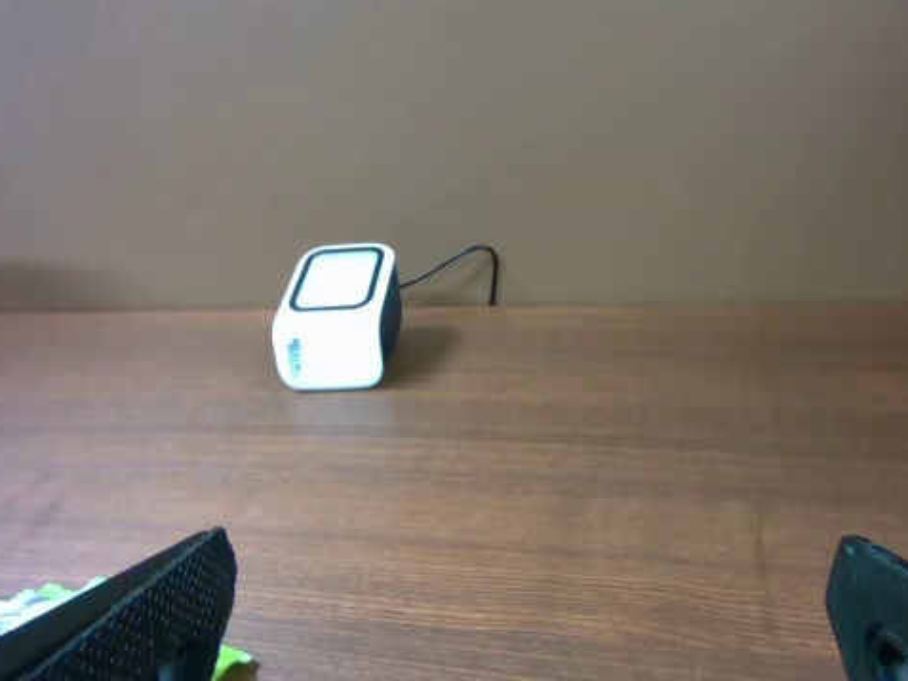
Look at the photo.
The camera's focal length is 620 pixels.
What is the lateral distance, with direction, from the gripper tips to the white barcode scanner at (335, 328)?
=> 15.6 centimetres to the left
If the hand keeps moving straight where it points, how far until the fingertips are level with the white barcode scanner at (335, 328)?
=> 37.1 centimetres
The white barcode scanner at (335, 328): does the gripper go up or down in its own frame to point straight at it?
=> down
